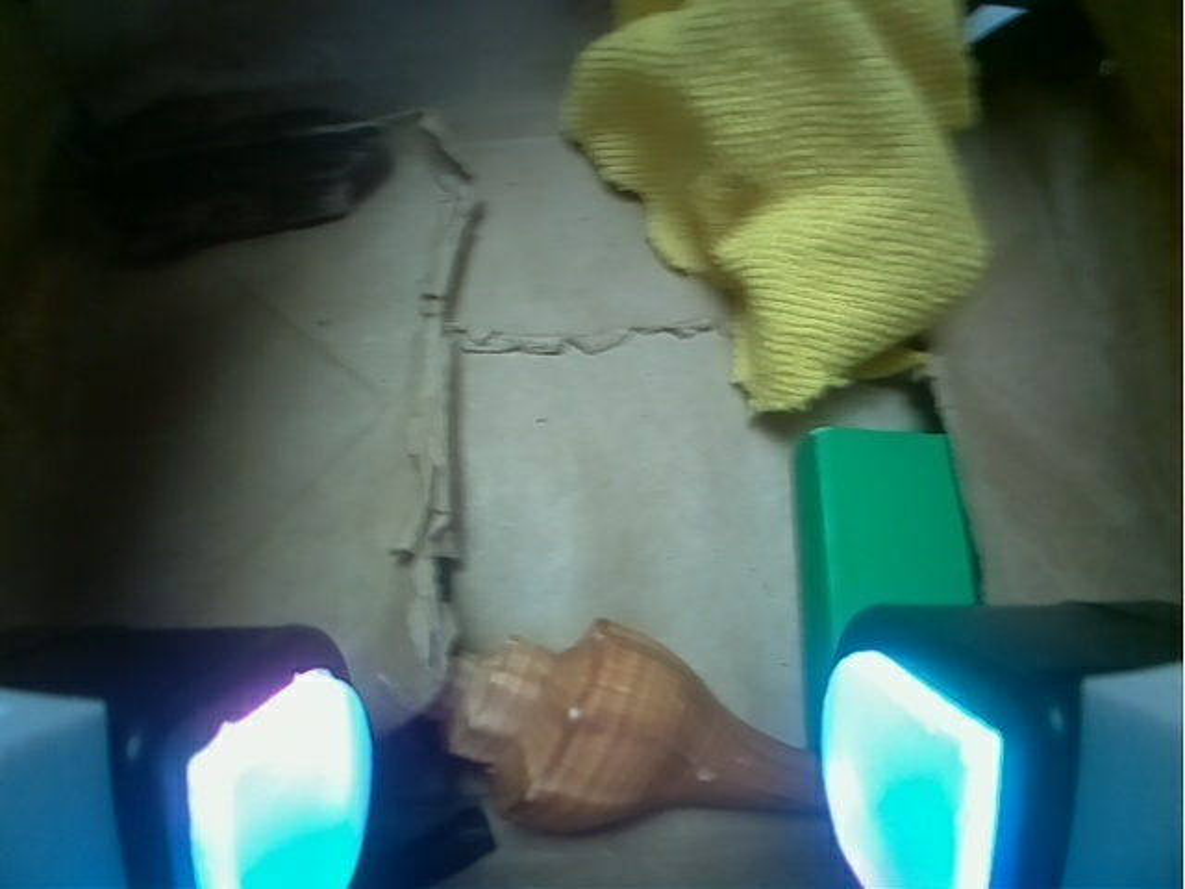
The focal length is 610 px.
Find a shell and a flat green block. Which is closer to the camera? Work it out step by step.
Shell: at (610, 730), depth ~ 9.0 cm
Flat green block: at (885, 528), depth ~ 11.4 cm
Comparison: 9.0 < 11.4
Answer: shell
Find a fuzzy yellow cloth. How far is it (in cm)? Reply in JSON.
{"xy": [797, 184], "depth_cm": 12.1}
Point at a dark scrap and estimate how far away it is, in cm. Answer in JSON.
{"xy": [204, 176], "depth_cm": 13.8}
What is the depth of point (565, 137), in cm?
16.2
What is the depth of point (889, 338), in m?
0.119
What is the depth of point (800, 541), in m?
0.125
